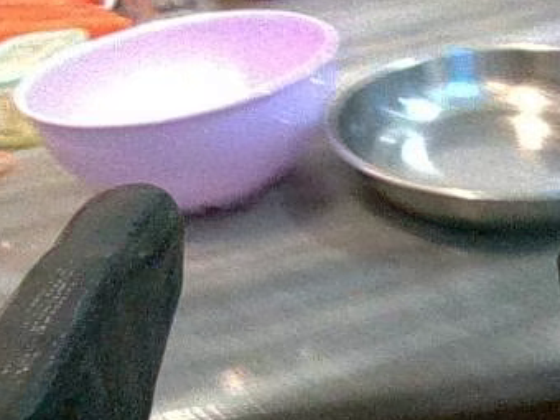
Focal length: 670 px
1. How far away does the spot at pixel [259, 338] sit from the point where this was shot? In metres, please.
0.231
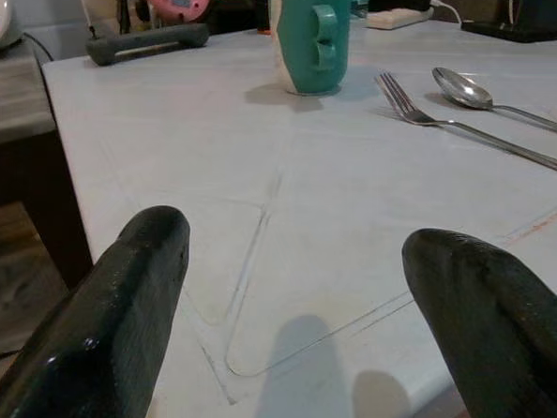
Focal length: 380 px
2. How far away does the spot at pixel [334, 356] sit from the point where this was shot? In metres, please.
0.138
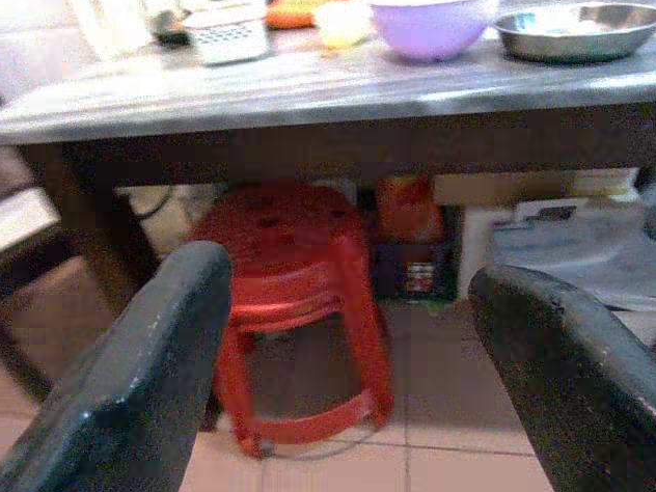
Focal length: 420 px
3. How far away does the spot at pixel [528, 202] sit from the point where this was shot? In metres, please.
0.886
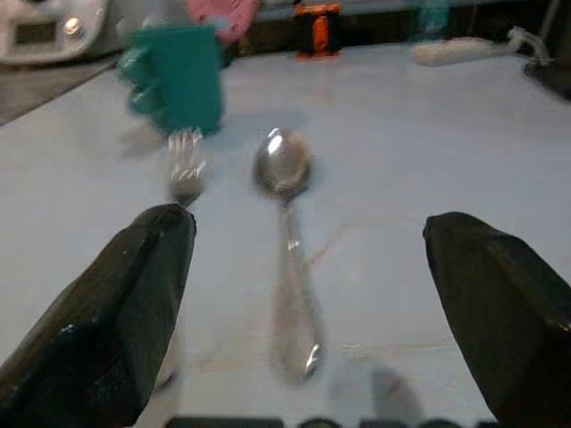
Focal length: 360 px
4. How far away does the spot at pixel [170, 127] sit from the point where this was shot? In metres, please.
0.319
